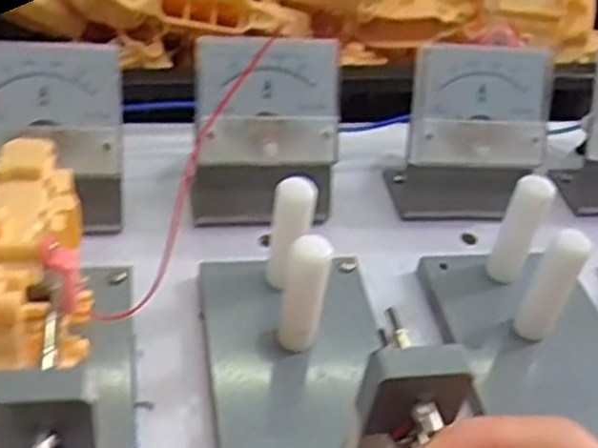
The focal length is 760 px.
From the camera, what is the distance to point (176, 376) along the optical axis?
0.290 meters

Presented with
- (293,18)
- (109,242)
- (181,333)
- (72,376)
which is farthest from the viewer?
(293,18)

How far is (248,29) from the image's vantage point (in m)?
0.448

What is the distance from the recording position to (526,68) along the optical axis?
1.170ft

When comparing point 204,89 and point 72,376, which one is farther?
point 204,89

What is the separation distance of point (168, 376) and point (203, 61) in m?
0.139

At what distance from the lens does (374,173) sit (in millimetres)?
398

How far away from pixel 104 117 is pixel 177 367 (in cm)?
11.1

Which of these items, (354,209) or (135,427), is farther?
(354,209)

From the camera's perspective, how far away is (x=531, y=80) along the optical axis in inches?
14.14

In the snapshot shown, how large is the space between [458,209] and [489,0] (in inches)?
7.17

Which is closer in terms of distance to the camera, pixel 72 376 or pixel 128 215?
pixel 72 376

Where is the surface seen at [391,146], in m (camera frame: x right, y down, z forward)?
(0.049, -0.041, 0.404)

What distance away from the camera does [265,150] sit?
0.338 metres

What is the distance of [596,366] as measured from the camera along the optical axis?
1.042 ft

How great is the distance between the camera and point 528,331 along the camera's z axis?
1.047 feet

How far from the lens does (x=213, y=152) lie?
1.107 feet

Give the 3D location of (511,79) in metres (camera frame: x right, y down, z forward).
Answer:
(0.099, -0.067, 0.359)

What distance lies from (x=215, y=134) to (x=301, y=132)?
4.0 cm

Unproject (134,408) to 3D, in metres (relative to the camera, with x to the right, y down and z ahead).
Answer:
(-0.060, 0.067, 0.277)

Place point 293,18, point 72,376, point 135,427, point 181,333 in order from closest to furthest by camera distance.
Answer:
point 72,376, point 135,427, point 181,333, point 293,18

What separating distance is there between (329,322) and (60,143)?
0.453 feet

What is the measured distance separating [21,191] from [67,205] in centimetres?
1.7
